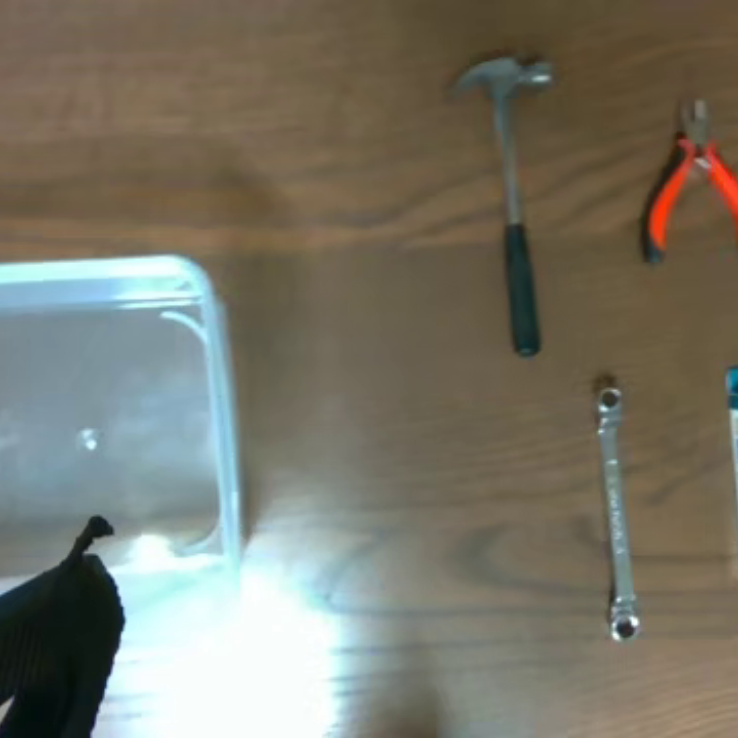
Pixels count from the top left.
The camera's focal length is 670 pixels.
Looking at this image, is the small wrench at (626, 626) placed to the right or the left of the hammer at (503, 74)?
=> right
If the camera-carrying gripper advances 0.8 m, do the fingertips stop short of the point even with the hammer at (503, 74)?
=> no
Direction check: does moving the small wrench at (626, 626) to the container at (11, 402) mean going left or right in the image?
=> left
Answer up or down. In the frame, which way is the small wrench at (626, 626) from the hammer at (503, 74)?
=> down
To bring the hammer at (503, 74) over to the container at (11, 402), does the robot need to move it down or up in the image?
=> down
